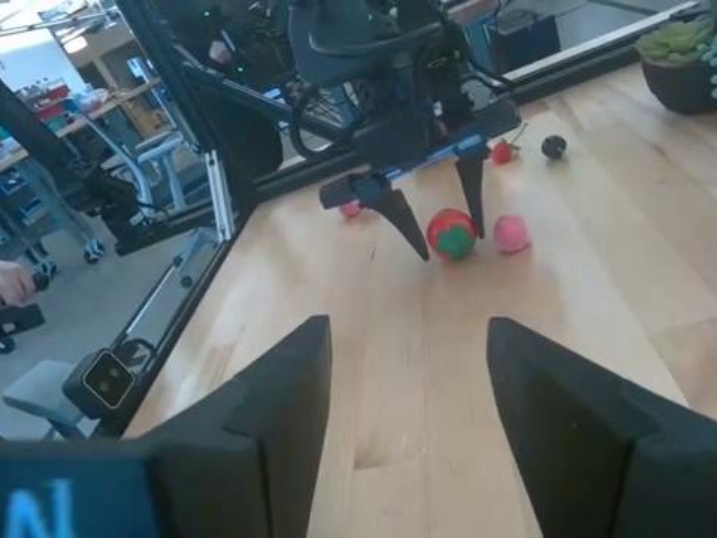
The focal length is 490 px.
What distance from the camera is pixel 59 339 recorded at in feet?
8.735

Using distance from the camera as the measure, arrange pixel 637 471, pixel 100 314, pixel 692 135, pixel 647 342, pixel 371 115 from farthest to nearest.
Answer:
pixel 100 314 → pixel 692 135 → pixel 371 115 → pixel 647 342 → pixel 637 471

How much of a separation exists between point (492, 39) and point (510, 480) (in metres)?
2.515

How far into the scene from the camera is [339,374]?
36.4 cm

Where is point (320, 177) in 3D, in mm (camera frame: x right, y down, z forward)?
(-59, -143, 758)

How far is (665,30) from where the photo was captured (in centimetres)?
45.5

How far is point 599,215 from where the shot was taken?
39.0cm

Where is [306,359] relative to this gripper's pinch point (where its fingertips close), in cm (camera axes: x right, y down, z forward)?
(-2.1, -0.2, -2.5)

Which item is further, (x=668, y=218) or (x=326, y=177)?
(x=326, y=177)

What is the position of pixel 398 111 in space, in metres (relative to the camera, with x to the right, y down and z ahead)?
(0.029, -0.114, 0.351)

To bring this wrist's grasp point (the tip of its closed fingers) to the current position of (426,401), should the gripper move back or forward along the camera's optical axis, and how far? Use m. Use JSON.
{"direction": "forward", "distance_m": 0.199}

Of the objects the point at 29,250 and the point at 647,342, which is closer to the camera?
the point at 647,342

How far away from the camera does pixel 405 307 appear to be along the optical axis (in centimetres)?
39.8

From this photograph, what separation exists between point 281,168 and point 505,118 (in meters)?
0.505

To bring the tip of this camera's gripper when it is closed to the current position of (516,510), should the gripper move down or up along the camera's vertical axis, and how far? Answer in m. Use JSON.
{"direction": "down", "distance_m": 0.097}

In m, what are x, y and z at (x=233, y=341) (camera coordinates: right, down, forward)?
(-0.119, 0.070, 0.468)

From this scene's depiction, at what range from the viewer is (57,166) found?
732mm

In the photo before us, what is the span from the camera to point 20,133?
687mm

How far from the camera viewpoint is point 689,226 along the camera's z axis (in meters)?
0.337

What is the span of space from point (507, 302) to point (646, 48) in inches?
12.18

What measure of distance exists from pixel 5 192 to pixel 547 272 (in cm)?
415.4

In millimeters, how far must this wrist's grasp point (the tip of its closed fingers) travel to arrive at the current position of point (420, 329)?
263

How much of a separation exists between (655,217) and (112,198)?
0.765 metres

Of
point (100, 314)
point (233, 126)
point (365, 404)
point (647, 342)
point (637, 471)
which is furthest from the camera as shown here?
point (100, 314)

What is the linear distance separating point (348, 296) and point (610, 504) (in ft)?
1.265

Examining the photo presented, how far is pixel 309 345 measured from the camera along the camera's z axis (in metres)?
0.090
